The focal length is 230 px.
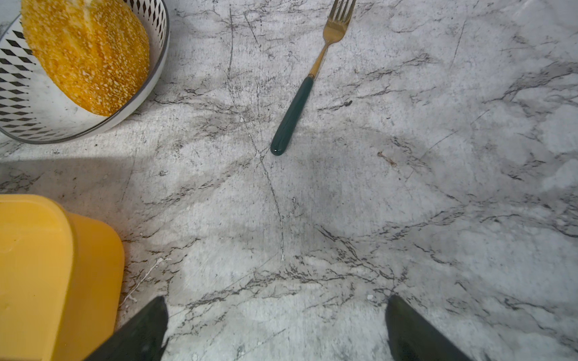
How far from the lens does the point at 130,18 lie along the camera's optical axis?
22.1 centimetres

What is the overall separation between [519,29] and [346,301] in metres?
0.31

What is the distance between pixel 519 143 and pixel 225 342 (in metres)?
0.30

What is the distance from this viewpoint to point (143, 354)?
79 millimetres

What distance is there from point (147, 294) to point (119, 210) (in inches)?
3.25

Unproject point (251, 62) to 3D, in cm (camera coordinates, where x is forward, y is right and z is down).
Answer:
(25.7, -4.3, -12.5)

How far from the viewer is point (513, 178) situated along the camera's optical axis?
7.95 inches

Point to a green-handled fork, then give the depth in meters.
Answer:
(297, 103), 0.225 meters

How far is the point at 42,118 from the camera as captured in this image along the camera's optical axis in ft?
0.77

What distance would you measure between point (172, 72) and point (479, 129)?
324 mm

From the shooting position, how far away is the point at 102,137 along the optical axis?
24.1 cm

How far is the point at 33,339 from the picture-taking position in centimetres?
18.0

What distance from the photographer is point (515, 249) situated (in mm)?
186

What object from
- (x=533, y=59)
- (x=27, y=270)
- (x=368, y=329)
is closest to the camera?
(x=368, y=329)

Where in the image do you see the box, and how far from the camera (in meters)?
[32,266], 0.198 meters

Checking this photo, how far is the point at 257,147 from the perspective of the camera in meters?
0.23

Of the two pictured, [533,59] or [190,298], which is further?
[533,59]

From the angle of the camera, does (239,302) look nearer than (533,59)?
Yes

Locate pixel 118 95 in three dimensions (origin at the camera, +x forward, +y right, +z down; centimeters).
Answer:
(20.5, -16.2, -7.5)

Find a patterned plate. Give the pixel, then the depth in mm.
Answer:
(15, 103), 232 mm
